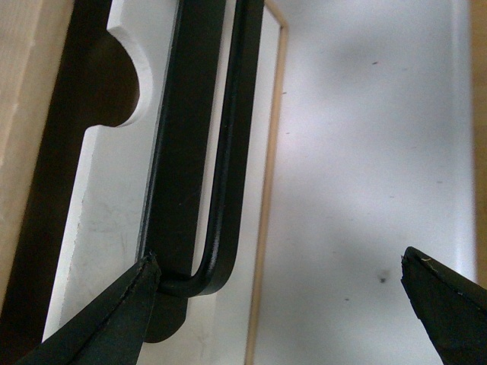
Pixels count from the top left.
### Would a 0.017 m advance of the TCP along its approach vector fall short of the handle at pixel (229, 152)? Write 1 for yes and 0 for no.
1

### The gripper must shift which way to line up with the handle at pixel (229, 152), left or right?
Left.

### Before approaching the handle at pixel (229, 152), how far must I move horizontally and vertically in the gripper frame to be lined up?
Left: 0.014 m; up: 0.022 m.

